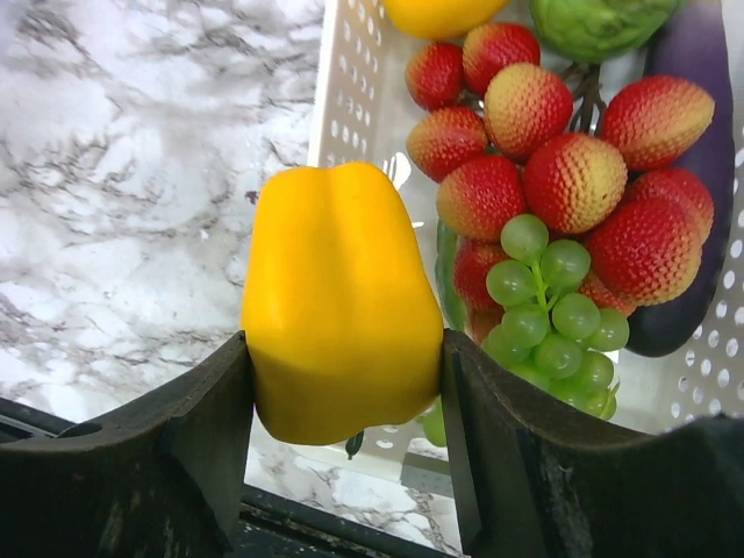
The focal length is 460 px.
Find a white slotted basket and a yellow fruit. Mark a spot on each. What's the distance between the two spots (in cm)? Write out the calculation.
White slotted basket: pixel (365, 109), depth ≈ 25.4 cm
Yellow fruit: pixel (433, 20), depth ≈ 22.0 cm
Offset across the image ≈ 4.6 cm
Depth offset = 25.4 - 22.0 = 3.4 cm
Total distance = sqrt(offset across the image^2 + depth offset^2) = sqrt(4.6^2 + 3.4^2) = 5.7 cm
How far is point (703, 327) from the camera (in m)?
0.229
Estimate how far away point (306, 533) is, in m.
0.335
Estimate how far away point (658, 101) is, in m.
0.174
